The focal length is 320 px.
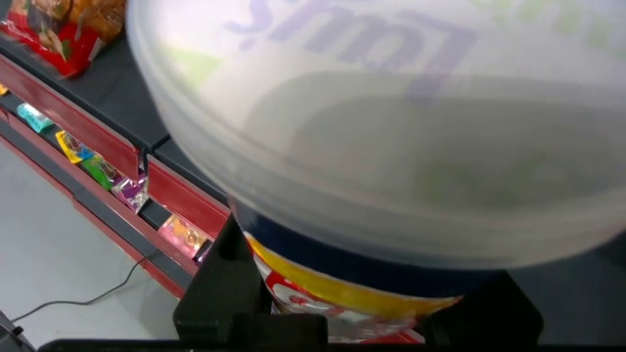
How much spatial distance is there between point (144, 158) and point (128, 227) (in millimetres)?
956

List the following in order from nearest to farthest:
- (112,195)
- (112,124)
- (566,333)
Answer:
(566,333), (112,124), (112,195)

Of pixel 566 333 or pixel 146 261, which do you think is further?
pixel 146 261

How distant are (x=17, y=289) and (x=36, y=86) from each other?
1.11m

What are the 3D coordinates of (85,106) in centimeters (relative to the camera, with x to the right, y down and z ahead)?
(-25.6, -8.1, 35.9)

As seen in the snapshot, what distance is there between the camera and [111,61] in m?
0.40

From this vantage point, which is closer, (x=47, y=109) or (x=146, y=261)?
(x=47, y=109)

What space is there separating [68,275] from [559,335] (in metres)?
1.38

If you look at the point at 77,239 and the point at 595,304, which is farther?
the point at 77,239

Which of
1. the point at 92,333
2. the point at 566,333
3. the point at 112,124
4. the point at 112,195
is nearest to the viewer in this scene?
the point at 566,333

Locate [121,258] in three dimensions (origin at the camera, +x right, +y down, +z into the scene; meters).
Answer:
(-0.687, 0.287, 1.149)

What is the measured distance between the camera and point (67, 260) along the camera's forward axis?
114.7 cm

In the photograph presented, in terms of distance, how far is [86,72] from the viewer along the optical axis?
15.29 inches

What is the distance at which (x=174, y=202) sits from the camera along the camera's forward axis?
1.025 feet

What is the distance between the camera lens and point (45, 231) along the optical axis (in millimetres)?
1197

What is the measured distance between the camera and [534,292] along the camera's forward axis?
24.3 centimetres

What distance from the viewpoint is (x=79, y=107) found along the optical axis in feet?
1.18

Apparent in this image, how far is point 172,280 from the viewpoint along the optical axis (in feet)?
3.40

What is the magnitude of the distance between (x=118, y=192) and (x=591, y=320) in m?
0.85

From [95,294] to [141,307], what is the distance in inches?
6.76

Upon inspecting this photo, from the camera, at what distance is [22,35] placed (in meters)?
0.40

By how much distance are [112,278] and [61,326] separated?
19.8cm

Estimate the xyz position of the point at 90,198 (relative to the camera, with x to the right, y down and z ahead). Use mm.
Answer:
(-823, 76, 1182)
